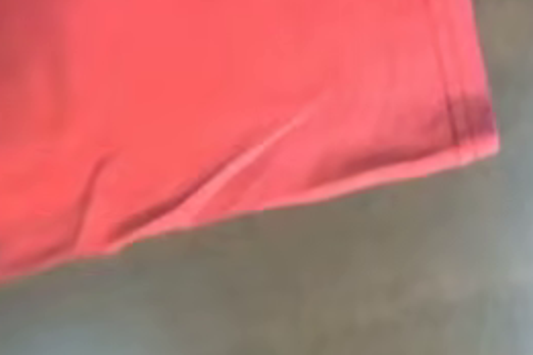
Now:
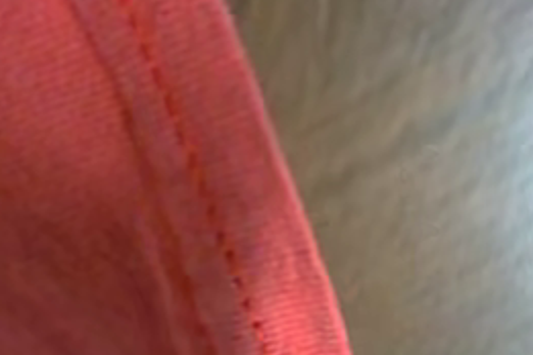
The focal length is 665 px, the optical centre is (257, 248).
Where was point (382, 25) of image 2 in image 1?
out of view
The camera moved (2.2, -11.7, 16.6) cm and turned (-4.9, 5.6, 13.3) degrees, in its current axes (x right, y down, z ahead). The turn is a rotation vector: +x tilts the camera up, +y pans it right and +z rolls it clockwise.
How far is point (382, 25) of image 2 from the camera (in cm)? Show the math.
In image 1: out of view, so can't triangulate
Depth ≈ 7.0 cm
